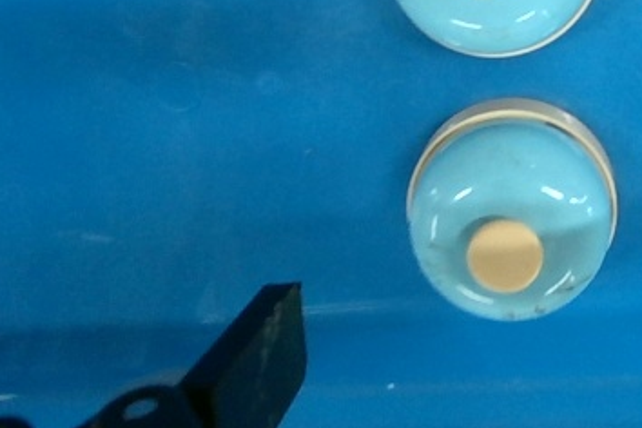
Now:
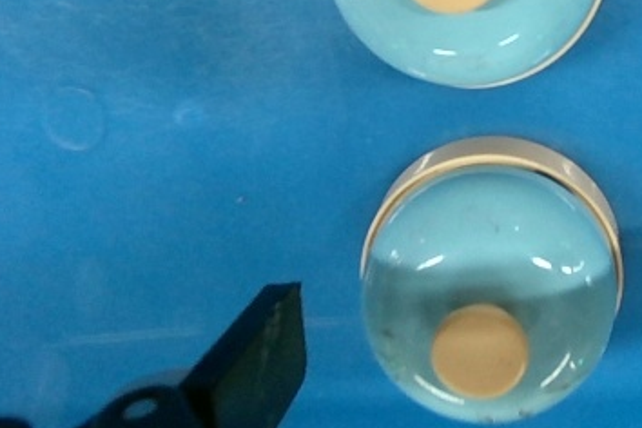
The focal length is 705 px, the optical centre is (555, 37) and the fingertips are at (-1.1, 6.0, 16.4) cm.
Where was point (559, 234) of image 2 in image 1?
[566, 172]
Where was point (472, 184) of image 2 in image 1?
[497, 131]
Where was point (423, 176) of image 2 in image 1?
[458, 127]
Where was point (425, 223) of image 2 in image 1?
[461, 162]
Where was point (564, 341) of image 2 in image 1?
[570, 255]
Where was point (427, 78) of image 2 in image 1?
[461, 49]
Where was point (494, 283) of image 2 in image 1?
[515, 207]
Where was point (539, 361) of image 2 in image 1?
[551, 267]
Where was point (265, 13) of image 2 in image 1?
[330, 0]
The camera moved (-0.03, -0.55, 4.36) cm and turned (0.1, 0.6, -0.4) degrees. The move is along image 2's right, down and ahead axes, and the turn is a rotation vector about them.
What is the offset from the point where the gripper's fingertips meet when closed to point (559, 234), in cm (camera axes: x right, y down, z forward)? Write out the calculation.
Match in image 1: (566, 172)
Lens distortion: small
Without the rotation = (566, 172) rotated by (-0.1, -0.6, 0.4) degrees = (558, 173)
Disparity in y = 173 - 234 = -61 px
Pixels from centre = 173 - 37 = 136 px
Depth = (focal length * move down - pixels from centre * move ahead) / disparity = (705 * (-0.55) - 136 * 4.36) / (-61) = (-387.75 - 592.96) / (-61) = -980.71 / (-61) = 16.1 cm
Right of the camera = (x - centre x) * depth / focal length = (559 - 555) * 16.1 / 705 = 0.1 cm
Down from the camera = (y - centre y) * depth / focal length = (234 - 37) * 16.1 / 705 = 4.5 cm
Offset = (right, down, depth) - fingertips = (0.1, 4.5, 16.1) - (-1.1, 6.0, 16.4) = (1.2, -1.5, -0.3) cm
Is that point where the fingertips would close? maybe
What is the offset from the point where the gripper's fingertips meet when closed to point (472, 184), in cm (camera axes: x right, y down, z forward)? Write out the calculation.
Match in image 1: (497, 131)
Lens distortion: small
Without the rotation = (497, 131) rotated by (-0.1, -0.6, 0.4) degrees = (489, 132)
Disparity in y = 132 - 184 = -52 px
Pixels from centre = 132 - 37 = 95 px
Depth = (focal length * move down - pixels from centre * move ahead) / disparity = (705 * (-0.55) - 95 * 4.36) / (-52) = (-387.75 - 414.2) / (-52) = -801.95 / (-52) = 15.4 cm
Right of the camera = (x - centre x) * depth / focal length = (472 - 555) * 15.4 / 705 = -1.8 cm
Down from the camera = (y - centre y) * depth / focal length = (184 - 37) * 15.4 / 705 = 3.2 cm
Offset = (right, down, depth) - fingertips = (-1.8, 3.2, 15.4) - (-1.1, 6.0, 16.4) = (-0.7, -2.8, -1.0) cm
Is that point where the fingertips would close? no
